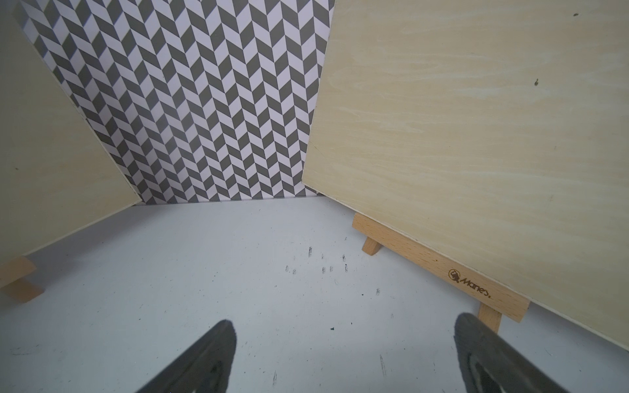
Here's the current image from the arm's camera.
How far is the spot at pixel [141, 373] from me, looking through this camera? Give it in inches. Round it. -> Around 8 in.
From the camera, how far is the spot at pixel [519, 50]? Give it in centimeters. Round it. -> Around 18 cm.
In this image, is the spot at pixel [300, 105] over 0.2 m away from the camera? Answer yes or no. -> Yes.
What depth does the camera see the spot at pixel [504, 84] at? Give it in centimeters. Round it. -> Around 19 cm.
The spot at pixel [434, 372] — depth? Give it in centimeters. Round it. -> Around 19 cm.
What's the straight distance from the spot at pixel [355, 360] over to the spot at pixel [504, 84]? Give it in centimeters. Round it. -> Around 26 cm.
